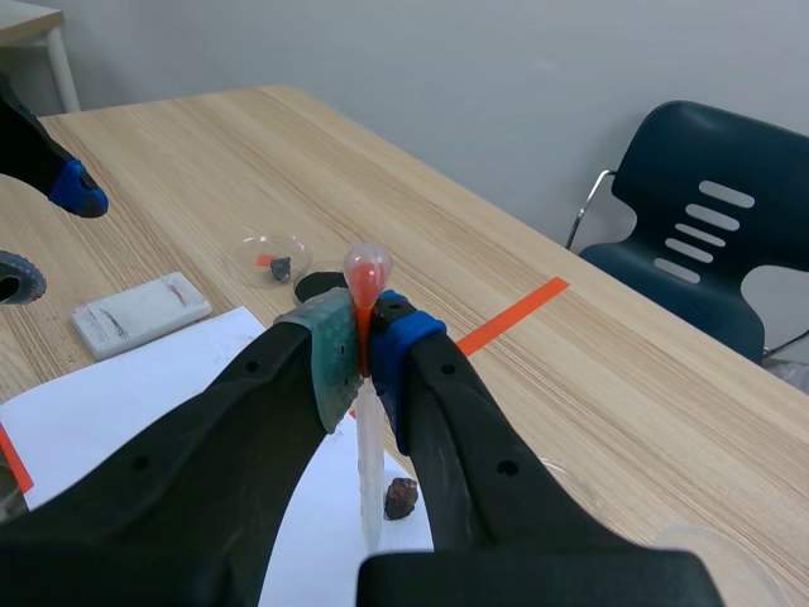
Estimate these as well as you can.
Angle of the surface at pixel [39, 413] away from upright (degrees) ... 89 deg
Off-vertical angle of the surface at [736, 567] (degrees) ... 90 deg
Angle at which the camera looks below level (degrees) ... 41 deg
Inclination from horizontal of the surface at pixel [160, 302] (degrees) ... 2 deg
